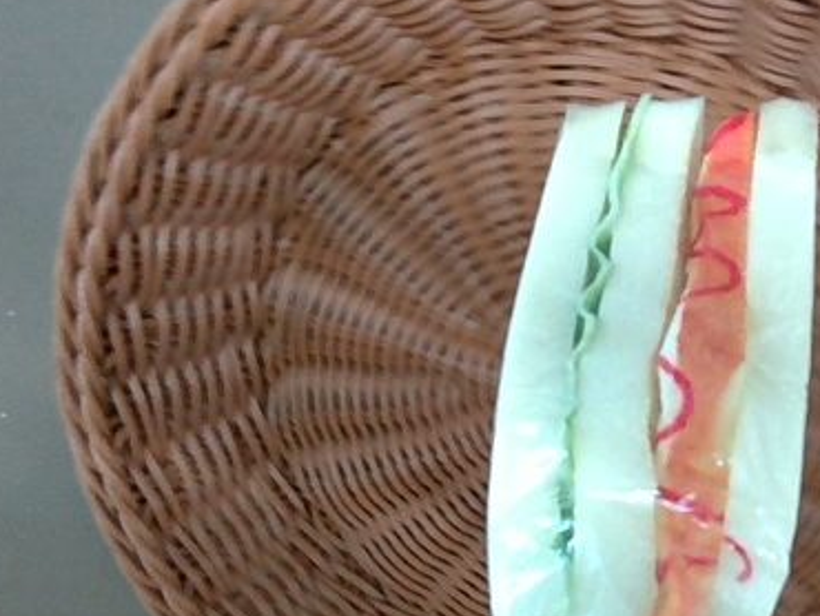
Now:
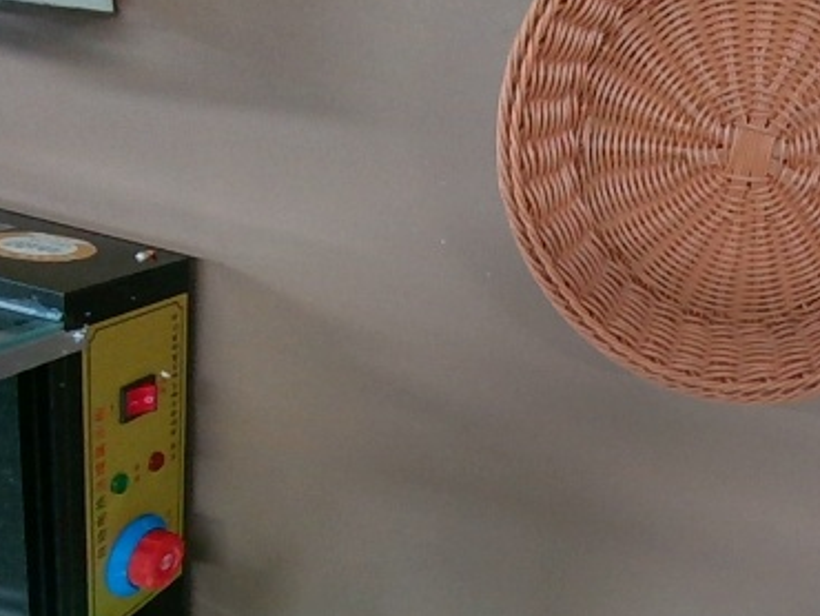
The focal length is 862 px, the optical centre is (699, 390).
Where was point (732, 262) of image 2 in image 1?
hidden
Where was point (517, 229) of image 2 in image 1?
[83, 466]
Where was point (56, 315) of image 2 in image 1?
out of view
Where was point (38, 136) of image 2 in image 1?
out of view
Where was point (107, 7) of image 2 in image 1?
out of view
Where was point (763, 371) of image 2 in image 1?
out of view
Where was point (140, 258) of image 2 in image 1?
out of view
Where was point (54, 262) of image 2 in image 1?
out of view
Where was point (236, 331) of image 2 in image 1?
out of view
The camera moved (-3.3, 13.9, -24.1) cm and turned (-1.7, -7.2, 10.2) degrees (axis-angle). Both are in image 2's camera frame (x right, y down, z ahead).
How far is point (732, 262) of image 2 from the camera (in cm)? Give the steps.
In image 1: hidden, so can't triangulate
Estimated depth ~ 54.9 cm
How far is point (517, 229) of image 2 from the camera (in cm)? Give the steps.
In image 1: (83, 466)
Lens distortion: small
With the camera's turn undone = (83, 466) rotated by (1.7, 7.2, -10.2) degrees = (254, 526)
Shift in y = 526 - 229 = 297 px
Pixels from centre = 526 - 390 = 136 px
Depth = (focal length * move down - pixels from centre * move ahead) / shift = (862 * 13.9 - 136 * (-24.1)) / 297 = (11981.8 - (-3277.6)) / 297 = 15259.4 / 297 = 51.4 cm
